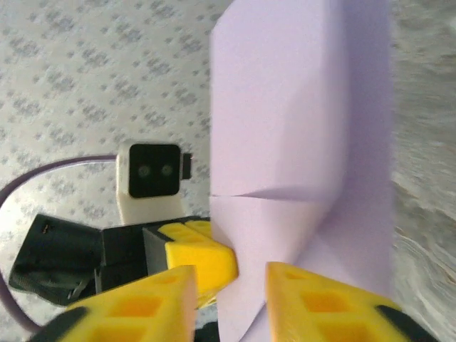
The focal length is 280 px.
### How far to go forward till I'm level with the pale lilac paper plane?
5 centimeters

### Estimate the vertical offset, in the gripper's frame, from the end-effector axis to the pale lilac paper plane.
up 5 centimeters

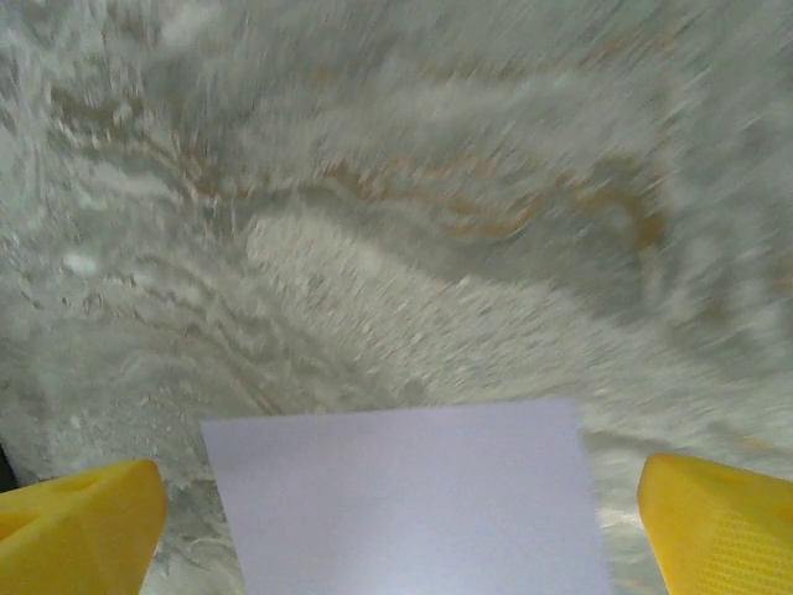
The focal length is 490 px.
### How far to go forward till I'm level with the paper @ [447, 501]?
7 centimeters

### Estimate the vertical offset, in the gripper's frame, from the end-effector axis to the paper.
down 8 centimeters

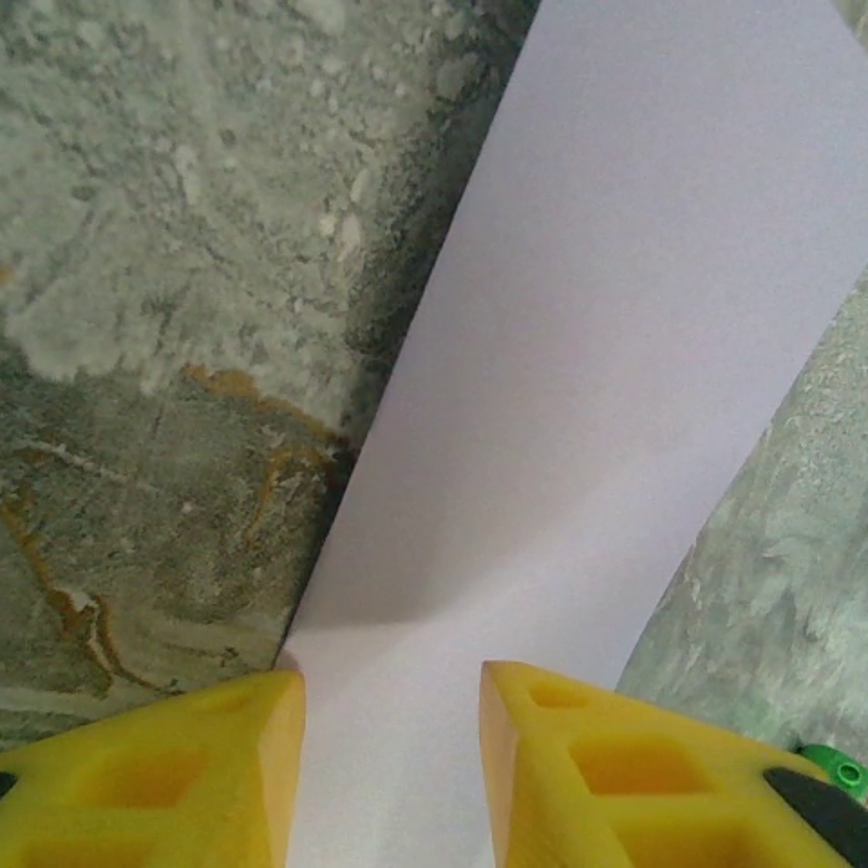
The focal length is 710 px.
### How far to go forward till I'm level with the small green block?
16 centimeters

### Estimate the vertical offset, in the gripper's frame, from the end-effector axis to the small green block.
down 21 centimeters

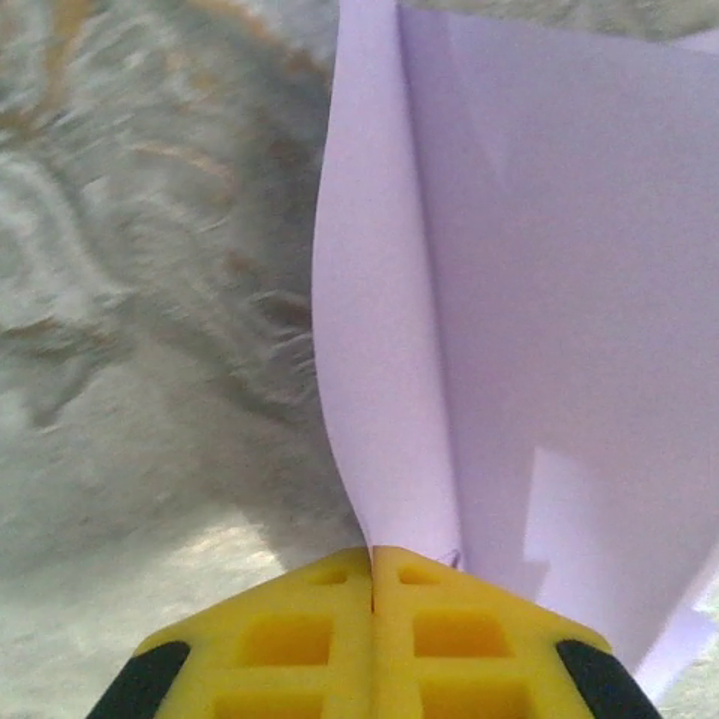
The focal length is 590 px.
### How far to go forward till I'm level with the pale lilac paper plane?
4 centimeters

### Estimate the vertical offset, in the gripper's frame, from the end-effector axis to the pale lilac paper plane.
up 4 centimeters

